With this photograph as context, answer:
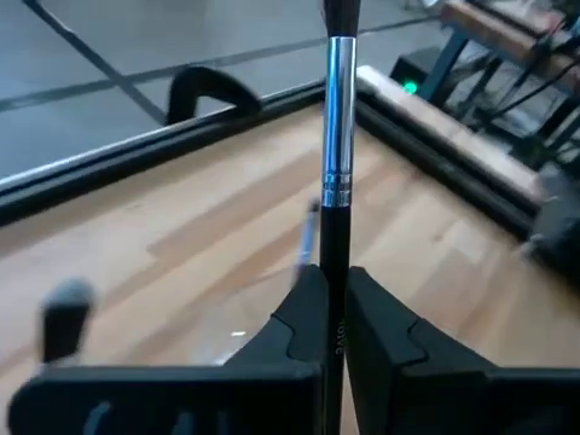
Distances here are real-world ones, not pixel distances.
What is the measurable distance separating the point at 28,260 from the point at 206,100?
0.24m

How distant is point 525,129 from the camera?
2.17 m

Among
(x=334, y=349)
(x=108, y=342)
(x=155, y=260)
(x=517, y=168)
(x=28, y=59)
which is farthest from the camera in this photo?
(x=28, y=59)

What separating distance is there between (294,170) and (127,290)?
0.21 meters

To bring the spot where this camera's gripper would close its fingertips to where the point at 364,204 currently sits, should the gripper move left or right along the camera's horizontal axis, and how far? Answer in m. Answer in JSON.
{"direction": "right", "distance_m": 0.063}

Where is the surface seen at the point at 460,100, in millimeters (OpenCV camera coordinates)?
(950, -648, 2138)

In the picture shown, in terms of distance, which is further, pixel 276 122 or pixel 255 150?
pixel 276 122

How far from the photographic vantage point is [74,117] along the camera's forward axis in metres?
1.54

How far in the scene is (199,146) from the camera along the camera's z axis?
388 mm

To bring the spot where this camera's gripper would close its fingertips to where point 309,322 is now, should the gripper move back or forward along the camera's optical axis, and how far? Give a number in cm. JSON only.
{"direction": "back", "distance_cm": 3.7}

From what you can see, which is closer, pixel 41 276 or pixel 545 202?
pixel 41 276

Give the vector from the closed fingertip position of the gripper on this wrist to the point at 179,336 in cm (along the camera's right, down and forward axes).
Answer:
(-8.6, 5.8, 14.9)

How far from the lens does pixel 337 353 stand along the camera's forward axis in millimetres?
94

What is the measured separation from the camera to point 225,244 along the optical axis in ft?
1.05

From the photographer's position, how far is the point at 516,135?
2.09m

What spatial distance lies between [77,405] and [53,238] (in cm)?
28.4

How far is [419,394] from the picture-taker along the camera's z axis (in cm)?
5.1

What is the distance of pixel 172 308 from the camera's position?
26.9 centimetres

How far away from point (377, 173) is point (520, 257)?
183 millimetres

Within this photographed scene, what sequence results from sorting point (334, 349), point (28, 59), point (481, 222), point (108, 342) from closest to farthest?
point (334, 349) → point (108, 342) → point (481, 222) → point (28, 59)

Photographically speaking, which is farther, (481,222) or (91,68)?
(91,68)

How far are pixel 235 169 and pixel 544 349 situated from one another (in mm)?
328

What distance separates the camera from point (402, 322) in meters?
0.07

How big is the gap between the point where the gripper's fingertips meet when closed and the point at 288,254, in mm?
223

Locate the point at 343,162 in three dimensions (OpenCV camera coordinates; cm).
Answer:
(1.4, -1.4, 9.8)

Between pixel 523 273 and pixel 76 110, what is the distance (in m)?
1.68

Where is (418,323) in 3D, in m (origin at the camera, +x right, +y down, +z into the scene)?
(0.024, 0.020, 0.072)
